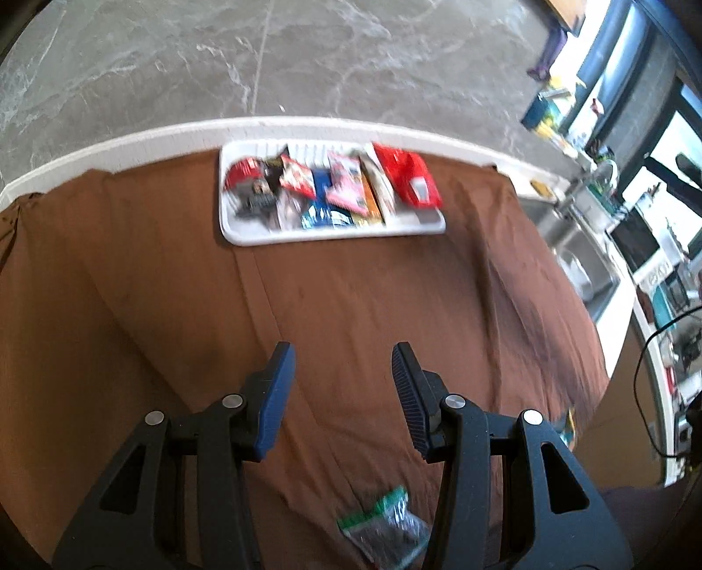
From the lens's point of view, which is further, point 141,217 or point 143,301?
point 141,217

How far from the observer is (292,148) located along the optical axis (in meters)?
0.352

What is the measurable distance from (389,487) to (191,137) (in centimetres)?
44.6

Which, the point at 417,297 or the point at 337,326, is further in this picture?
the point at 417,297

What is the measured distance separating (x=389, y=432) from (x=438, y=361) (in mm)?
89

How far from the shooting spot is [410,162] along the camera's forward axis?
313 mm

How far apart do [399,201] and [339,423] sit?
269 mm

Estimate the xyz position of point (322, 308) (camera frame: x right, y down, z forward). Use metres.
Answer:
(-0.021, 0.022, 0.250)

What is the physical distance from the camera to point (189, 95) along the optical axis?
0.238 m

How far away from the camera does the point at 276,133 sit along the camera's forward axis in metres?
0.334

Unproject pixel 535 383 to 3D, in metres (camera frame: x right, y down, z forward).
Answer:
(0.247, 0.129, 0.270)

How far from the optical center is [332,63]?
0.278 meters

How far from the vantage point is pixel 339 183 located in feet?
0.924

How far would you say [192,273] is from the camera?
0.226 meters

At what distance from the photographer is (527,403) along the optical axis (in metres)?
0.251

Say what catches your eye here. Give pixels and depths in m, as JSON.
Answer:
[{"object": "pink packet", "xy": [345, 184], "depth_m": 0.281}, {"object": "blue packet", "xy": [325, 211], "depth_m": 0.277}, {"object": "brown cloth", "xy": [351, 285], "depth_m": 0.273}, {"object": "white tray", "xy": [246, 237], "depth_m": 0.231}, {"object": "red packet", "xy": [408, 180], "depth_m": 0.311}]

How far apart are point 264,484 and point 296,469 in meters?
0.027

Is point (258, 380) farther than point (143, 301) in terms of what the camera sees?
No
